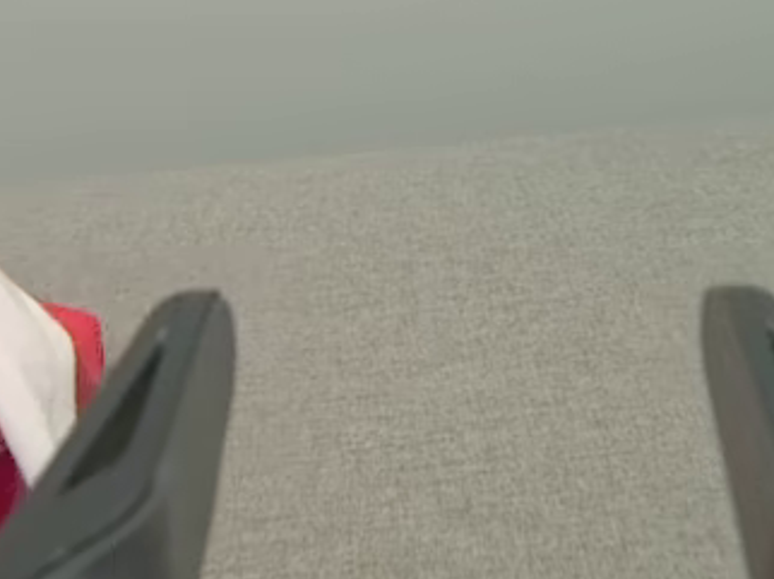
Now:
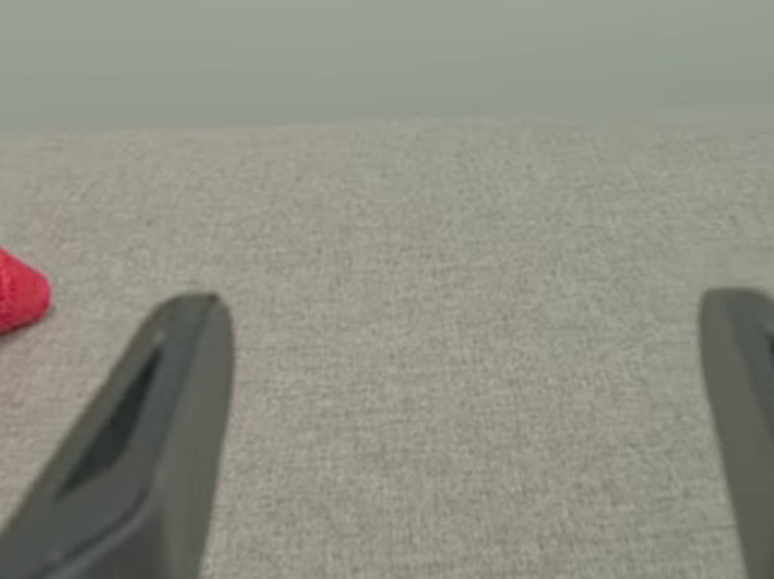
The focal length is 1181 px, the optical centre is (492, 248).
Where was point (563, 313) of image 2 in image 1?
[646, 344]
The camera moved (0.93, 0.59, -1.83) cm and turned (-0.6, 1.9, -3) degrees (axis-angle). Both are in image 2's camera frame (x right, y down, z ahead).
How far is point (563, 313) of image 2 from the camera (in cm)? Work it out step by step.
Match in image 1: (646, 344)
Lens distortion: small
Without the rotation = (646, 344) rotated by (0.6, -1.9, 3) degrees = (601, 338)
Shift in x = 601 - 563 = 38 px
Pixels from centre = 601 - 492 = 109 px
Depth = (focal length * move right - pixels from centre * move ahead) / shift = (1181 * 0.93 - 109 * (-1.83)) / 38 = (1098.33 - (-199.47)) / 38 = 1297.8 / 38 = 34.2 cm
